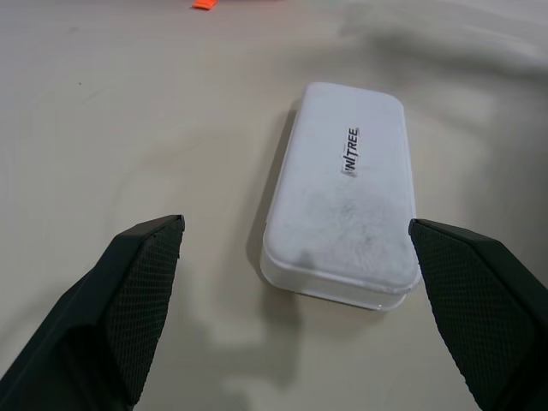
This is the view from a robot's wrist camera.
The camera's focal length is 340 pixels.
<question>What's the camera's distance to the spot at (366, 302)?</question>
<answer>Around 17.6 centimeters.</answer>
